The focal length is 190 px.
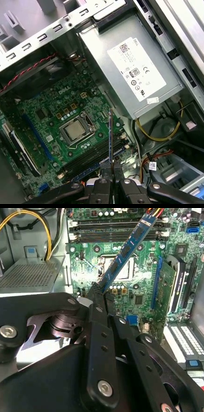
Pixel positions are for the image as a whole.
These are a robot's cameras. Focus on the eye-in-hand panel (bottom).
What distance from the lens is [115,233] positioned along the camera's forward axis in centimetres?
31.1

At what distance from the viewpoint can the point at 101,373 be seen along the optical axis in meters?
0.070

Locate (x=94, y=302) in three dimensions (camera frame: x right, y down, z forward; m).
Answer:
(-0.006, -0.005, 0.137)

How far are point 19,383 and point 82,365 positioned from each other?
2.7 cm

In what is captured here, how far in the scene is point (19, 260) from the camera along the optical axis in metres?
0.325

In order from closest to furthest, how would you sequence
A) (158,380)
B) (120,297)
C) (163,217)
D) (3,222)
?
(158,380) → (3,222) → (163,217) → (120,297)

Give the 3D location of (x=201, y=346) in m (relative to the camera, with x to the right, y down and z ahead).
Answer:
(0.183, 0.068, 0.358)

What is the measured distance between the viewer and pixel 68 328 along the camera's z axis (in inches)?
4.44

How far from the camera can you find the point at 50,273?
26.6cm

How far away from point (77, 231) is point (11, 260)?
0.435 ft

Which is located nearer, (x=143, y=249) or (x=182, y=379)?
(x=182, y=379)

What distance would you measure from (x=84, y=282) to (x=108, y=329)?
268 mm

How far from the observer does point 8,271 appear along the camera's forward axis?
27.6 centimetres

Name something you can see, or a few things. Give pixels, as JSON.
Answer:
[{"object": "stick", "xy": [129, 247]}]

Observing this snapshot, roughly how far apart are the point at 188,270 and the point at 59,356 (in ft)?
1.126

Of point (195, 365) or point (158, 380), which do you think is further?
point (195, 365)

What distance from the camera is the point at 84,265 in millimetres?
341

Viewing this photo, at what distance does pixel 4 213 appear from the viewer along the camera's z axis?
292 millimetres
